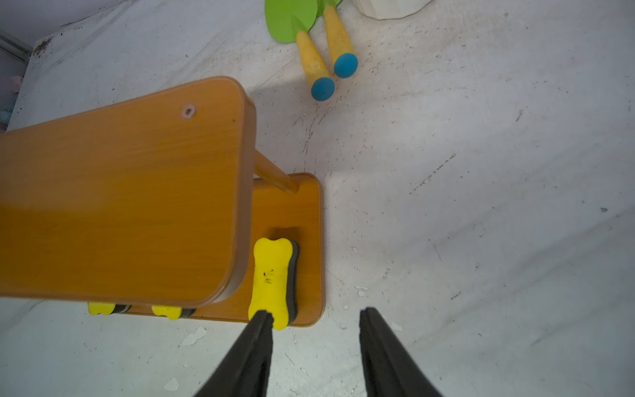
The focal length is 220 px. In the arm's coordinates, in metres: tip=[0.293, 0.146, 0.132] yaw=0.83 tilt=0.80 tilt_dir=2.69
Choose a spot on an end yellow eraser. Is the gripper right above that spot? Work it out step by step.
End yellow eraser: at (273, 278)
Going straight down, the gripper lands at: (352, 293)
Error right in the image ≈ -0.064 m
Error up in the image ≈ 0.012 m
Image right, in the arm's axes = (cos(yaw), sin(yaw)) = (cos(0.83), sin(0.83)) = (0.675, 0.738)
Image up, in the arm's axes = (-sin(yaw), cos(yaw)) = (-0.738, 0.675)
Move = error right × image right + error up × image up = -0.064 × (0.675, 0.738) + 0.012 × (-0.738, 0.675) = (-0.052, -0.039) m
Goal = tip + move = (0.293, 0.146) + (-0.052, -0.039) = (0.241, 0.107) m
Distance to move = √((-0.052)² + (-0.039)²) = 0.065 m
Lined up (within 0.02 m)? 0.065 ≥ 0.02, so no
